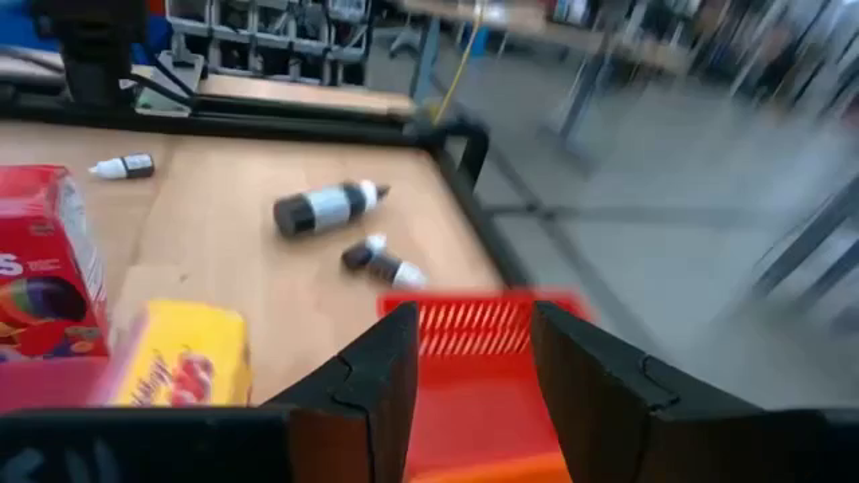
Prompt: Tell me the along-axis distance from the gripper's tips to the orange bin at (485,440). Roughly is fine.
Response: Approx. 0.12 m.

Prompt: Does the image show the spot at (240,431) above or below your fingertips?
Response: Below.

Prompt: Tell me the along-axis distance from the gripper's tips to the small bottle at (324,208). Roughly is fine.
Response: Approx. 0.27 m.

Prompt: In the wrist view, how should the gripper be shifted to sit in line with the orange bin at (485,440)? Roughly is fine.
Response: Right 0.02 m and down 0.16 m.

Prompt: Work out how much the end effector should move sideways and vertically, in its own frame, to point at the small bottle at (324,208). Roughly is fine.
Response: Left 0.10 m and down 0.05 m.

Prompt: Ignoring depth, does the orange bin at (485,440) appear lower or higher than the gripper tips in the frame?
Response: Lower.

